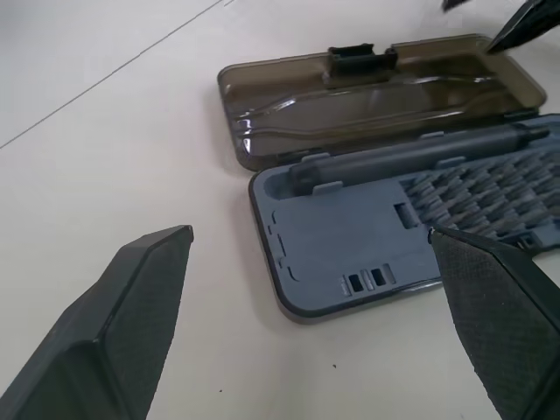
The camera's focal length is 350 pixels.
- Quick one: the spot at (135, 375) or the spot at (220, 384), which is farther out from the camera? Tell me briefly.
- The spot at (220, 384) is the more distant one.
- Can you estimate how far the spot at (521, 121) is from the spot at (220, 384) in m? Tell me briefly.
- Around 0.223 metres, point to point.
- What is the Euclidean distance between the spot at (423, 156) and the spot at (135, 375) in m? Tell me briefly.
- Best guess: 0.171 metres.
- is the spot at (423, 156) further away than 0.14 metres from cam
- Yes
